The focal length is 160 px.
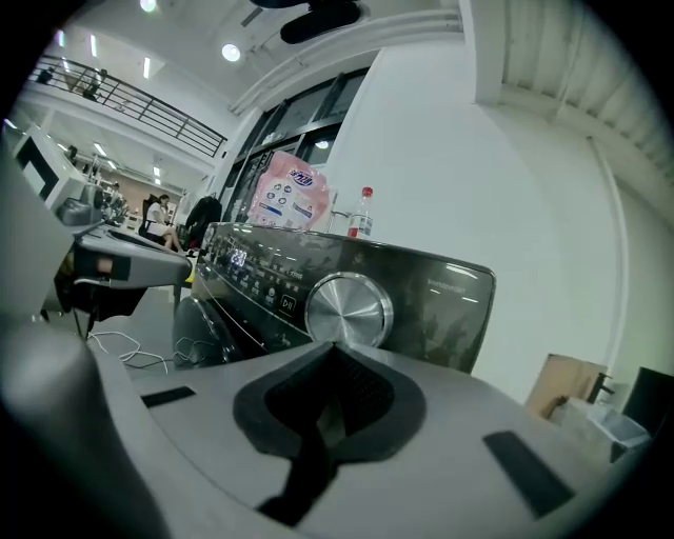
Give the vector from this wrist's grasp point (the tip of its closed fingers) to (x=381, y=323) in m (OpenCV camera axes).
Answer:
(0.040, -0.009, 0.007)

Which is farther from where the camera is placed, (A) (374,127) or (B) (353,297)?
(A) (374,127)

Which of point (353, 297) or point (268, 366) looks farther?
point (353, 297)

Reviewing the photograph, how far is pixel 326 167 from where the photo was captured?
1180mm

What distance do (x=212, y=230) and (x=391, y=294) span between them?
38.6 centimetres

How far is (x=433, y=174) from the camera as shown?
78.9 cm

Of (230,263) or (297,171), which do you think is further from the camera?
(297,171)

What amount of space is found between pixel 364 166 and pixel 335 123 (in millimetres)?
1221

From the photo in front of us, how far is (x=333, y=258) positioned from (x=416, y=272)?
71 millimetres

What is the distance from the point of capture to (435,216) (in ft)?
2.520

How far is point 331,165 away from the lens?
1.159 metres

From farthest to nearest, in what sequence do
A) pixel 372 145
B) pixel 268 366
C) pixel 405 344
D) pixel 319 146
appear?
pixel 319 146 → pixel 372 145 → pixel 405 344 → pixel 268 366

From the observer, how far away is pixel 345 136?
3.759ft

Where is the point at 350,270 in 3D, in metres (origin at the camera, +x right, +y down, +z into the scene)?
(0.010, 0.004, 0.133)

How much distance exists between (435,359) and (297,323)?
4.86 inches

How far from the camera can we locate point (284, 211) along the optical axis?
1.300 feet

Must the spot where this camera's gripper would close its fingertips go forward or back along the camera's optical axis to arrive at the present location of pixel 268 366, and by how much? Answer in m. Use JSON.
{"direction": "back", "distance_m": 0.039}

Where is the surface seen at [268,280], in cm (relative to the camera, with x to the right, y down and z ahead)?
(-7.9, 1.7, 16.9)

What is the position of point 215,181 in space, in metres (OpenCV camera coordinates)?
(-2.756, -1.889, 2.780)

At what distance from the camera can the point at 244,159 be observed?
269.2 centimetres

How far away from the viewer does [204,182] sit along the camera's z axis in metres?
3.186

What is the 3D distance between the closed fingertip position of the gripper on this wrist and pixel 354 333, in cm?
2.1

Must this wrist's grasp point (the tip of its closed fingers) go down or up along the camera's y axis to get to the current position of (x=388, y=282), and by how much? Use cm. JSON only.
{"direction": "up", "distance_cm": 4.0}

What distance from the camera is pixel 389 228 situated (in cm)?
88.6

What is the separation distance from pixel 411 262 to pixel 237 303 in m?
0.210

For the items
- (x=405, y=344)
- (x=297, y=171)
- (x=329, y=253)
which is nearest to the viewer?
(x=405, y=344)

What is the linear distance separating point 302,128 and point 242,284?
2.686 metres
